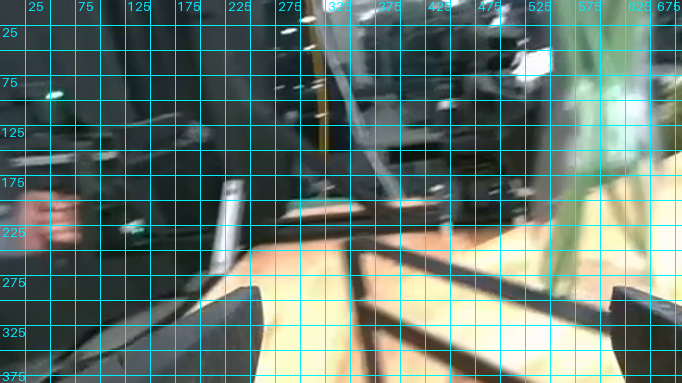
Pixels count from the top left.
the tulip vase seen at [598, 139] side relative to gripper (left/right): right
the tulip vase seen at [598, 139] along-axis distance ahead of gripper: 107 mm
